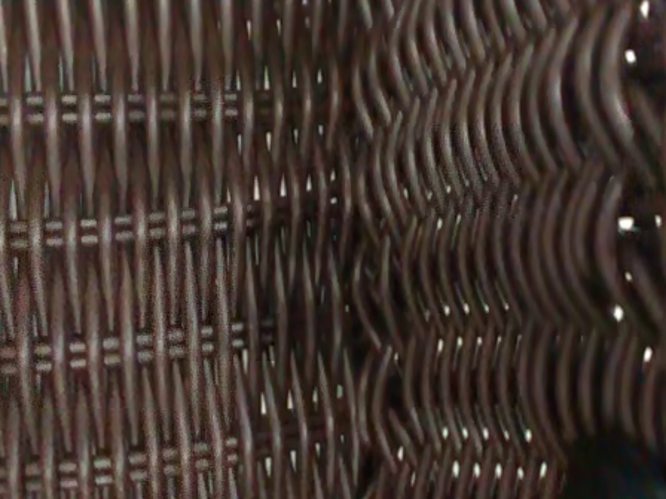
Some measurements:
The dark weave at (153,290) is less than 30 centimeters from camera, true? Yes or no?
Yes.
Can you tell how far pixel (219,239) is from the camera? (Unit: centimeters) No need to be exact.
Approx. 21 centimeters.
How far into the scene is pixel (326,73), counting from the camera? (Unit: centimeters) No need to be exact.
Approx. 22 centimeters.
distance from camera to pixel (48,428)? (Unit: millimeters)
Approx. 207 millimeters.
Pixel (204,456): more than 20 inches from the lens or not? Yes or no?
No.
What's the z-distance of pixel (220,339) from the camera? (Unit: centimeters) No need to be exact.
Approx. 21 centimeters.
